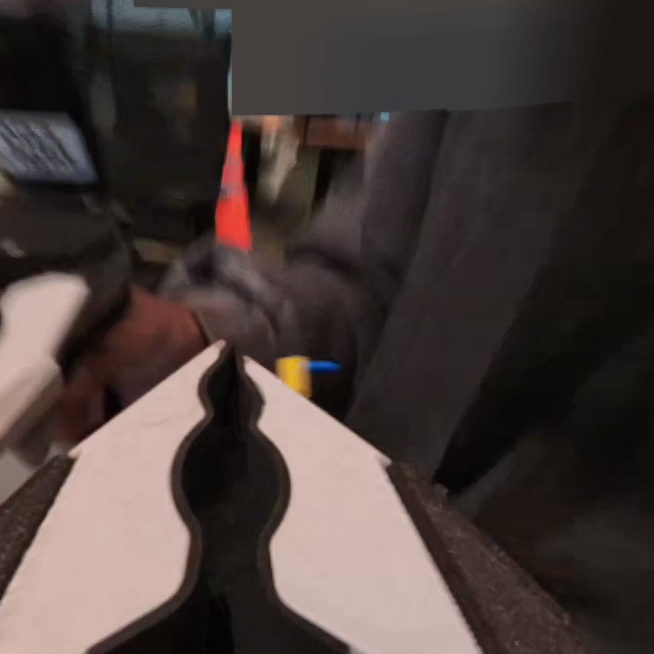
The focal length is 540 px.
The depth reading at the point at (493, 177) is 0.250 m.
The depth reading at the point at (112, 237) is 0.219 m.
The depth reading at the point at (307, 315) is 0.339 m.
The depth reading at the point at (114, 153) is 1.452 m.
